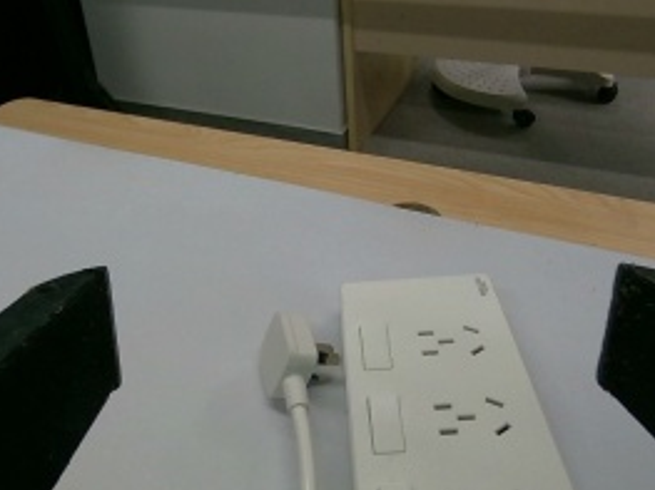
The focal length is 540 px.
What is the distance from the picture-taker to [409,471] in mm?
222

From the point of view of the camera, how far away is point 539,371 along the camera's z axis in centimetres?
28.6

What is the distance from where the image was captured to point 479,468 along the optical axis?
0.727 ft

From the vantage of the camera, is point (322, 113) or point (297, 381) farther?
point (322, 113)

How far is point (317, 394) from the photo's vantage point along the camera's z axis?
28.3 cm

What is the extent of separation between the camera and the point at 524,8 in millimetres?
1301

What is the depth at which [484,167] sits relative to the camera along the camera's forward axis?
5.369 feet

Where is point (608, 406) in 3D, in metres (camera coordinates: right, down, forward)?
(0.138, 0.079, 0.267)

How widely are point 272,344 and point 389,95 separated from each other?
1.730m

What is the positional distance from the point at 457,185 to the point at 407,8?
1.081 metres

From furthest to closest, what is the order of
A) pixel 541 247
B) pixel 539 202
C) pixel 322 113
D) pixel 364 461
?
pixel 322 113 > pixel 539 202 > pixel 541 247 > pixel 364 461

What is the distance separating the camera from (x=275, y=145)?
1.766ft

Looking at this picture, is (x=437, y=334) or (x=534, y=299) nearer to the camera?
(x=437, y=334)

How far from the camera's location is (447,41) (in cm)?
140.5

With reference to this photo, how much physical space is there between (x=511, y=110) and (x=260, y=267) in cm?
166.7

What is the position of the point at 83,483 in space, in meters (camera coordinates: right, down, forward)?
(-0.115, 0.113, 0.249)

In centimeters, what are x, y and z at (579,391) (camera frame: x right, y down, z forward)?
(12.6, 7.4, 27.5)

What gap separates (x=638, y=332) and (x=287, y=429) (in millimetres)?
205

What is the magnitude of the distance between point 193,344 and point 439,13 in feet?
4.227

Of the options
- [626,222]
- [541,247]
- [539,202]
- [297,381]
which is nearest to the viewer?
[297,381]

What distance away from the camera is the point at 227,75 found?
1694 millimetres

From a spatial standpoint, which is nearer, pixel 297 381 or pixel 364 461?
pixel 364 461

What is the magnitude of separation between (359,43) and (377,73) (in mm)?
258
